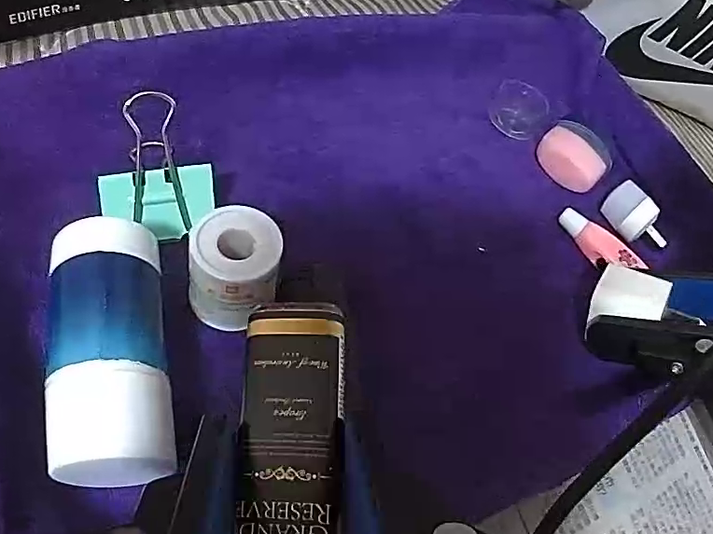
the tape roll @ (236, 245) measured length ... 41 millimetres
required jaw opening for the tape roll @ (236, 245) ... 27 millimetres
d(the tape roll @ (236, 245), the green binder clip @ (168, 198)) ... 37 millimetres
